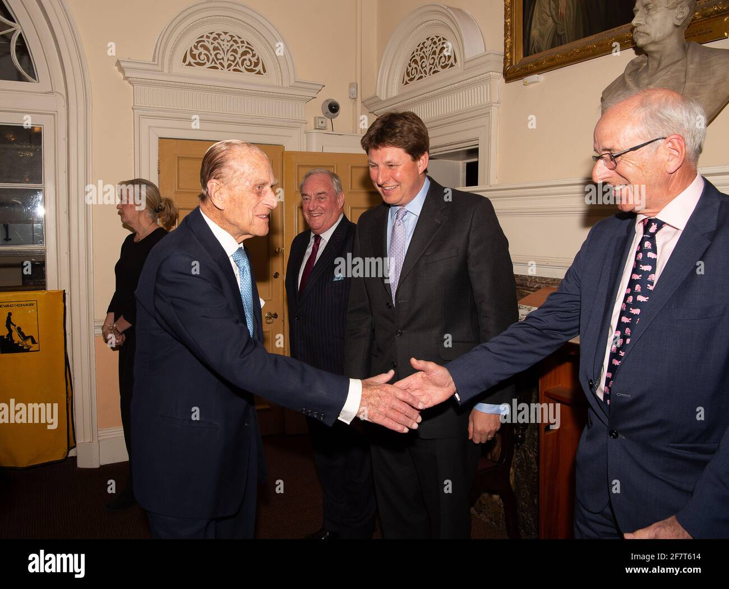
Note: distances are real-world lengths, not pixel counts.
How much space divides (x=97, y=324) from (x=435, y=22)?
3.57 metres

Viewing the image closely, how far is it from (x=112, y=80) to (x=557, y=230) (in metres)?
3.53

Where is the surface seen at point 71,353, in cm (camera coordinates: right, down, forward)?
(-235, 47, 453)

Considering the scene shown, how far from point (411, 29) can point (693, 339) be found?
4015 millimetres

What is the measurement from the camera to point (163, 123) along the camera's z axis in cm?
456

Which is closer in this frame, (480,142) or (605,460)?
(605,460)

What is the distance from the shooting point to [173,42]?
4539 mm

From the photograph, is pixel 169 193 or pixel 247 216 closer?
pixel 247 216

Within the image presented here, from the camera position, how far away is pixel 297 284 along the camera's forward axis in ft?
11.0

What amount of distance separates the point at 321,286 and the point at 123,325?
1468 millimetres

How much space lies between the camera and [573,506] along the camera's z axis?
2.72 m

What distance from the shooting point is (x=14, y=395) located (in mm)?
4309

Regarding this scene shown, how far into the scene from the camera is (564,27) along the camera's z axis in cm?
326

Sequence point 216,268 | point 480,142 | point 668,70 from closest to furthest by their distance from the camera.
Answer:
point 216,268 < point 668,70 < point 480,142

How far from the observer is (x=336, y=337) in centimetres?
310

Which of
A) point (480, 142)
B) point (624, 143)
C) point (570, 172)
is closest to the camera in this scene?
point (624, 143)

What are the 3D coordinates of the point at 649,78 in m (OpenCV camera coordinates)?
(1.30, -0.99, 2.58)

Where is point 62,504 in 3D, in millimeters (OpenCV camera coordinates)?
(-2046, 1423, 3826)

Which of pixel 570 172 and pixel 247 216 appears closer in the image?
pixel 247 216

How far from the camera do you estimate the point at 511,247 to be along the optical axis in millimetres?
3604

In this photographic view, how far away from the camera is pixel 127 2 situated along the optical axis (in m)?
4.39

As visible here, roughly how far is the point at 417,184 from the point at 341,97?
3.29 meters

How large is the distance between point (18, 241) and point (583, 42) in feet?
13.9
